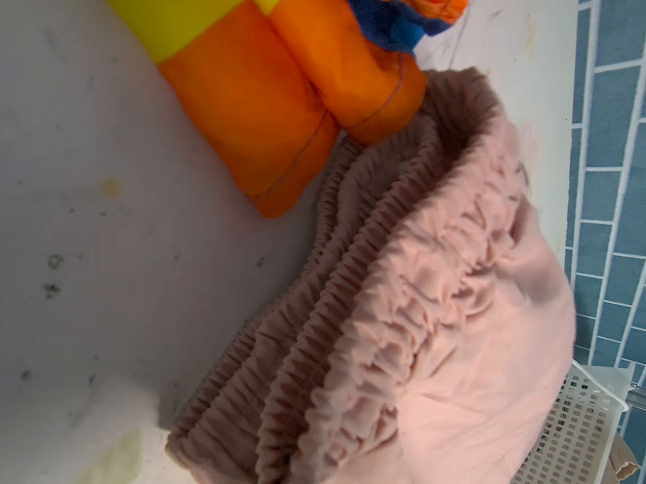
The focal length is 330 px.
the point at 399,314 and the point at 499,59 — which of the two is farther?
the point at 499,59

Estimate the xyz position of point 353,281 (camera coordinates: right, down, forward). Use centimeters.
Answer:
(0.9, 1.2, 10.0)

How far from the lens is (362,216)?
0.12 m

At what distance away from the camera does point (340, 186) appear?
0.410ft

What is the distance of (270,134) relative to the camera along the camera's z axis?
0.10 metres

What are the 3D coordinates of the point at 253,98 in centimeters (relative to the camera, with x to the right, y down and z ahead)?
(-1.9, -3.6, 9.2)

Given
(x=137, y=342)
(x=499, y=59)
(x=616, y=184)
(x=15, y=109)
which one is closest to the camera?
(x=15, y=109)

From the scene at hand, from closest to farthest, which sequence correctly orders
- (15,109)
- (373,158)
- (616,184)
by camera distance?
(15,109), (373,158), (616,184)

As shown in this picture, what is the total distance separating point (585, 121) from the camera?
44.2 cm

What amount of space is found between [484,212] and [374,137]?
1.65 inches

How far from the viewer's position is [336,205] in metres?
0.13

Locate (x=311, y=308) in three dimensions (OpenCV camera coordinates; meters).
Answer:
(-0.004, 0.021, 0.106)

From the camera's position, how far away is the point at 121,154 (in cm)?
7.9

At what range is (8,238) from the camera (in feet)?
0.21

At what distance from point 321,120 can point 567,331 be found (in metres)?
0.17

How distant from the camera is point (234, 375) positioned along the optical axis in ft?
0.32

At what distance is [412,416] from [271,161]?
0.10 meters

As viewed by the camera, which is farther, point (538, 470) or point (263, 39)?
point (538, 470)

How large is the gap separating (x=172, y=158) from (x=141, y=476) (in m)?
0.09

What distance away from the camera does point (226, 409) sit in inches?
3.74

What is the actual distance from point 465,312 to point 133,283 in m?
0.11

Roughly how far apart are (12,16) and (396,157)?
10.5 centimetres

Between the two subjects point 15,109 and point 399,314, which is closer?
point 15,109
